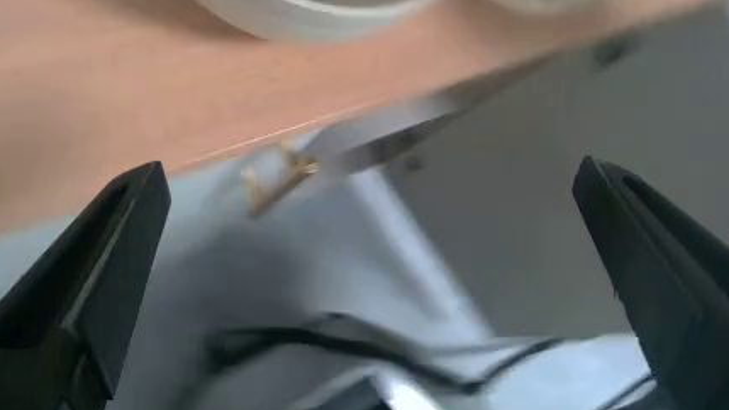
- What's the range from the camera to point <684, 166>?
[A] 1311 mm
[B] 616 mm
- [B]
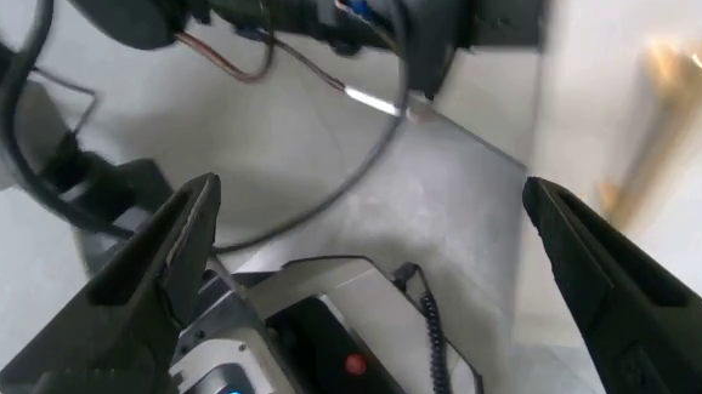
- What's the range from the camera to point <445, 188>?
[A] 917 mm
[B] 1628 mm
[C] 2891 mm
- [A]
